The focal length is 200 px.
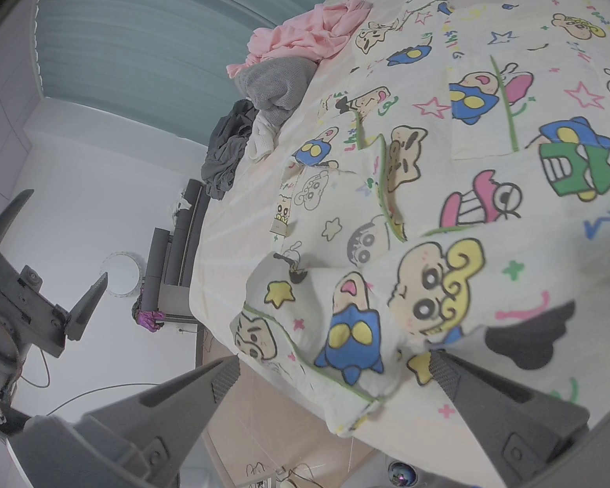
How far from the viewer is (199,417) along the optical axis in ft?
0.18

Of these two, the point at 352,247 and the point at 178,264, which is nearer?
the point at 352,247

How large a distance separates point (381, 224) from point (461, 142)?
0.250 ft

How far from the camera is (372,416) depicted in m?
0.10

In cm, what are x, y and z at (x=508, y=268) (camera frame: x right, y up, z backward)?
(7.8, -0.8, -5.5)

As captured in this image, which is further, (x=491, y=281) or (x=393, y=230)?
(x=393, y=230)

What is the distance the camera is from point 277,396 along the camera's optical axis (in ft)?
3.00

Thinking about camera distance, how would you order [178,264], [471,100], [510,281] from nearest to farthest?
[510,281] → [471,100] → [178,264]

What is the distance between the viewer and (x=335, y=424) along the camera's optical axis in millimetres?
87

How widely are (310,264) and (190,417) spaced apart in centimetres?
14.9

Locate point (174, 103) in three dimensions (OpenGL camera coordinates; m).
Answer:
(-1.306, 1.376, -1.598)

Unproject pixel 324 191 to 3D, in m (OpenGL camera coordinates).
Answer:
(0.019, 0.052, -0.201)

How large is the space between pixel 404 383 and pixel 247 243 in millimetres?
312

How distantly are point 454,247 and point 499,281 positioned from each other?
0.02m

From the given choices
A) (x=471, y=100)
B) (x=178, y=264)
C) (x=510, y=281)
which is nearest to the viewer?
(x=510, y=281)

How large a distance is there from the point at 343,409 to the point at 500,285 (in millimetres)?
97

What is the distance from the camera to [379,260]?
104 mm

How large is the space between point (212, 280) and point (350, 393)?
1.585ft

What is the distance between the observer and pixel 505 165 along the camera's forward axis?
0.07m

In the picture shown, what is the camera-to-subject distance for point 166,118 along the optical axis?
1777 millimetres

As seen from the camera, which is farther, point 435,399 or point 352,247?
point 352,247

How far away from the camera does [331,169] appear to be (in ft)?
0.65

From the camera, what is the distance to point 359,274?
0.11 m
